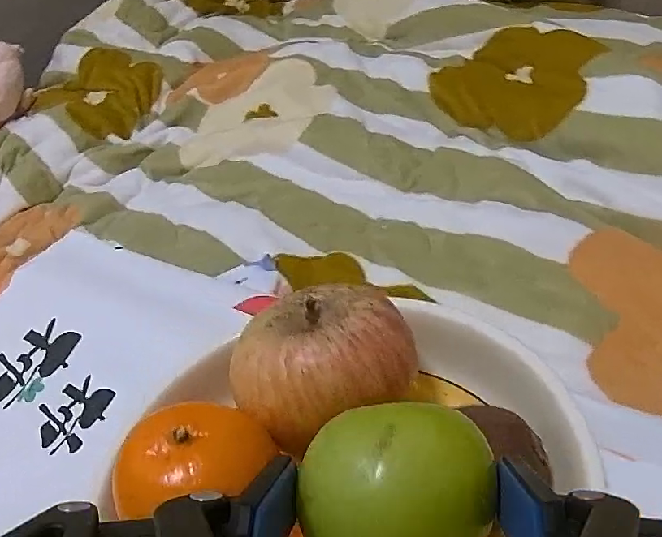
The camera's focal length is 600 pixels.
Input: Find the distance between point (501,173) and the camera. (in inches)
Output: 26.5
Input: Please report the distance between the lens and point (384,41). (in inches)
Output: 43.7
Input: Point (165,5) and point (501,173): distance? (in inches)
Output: 39.3
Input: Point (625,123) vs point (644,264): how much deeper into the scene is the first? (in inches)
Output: 4.1
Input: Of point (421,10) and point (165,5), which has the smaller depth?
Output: point (421,10)
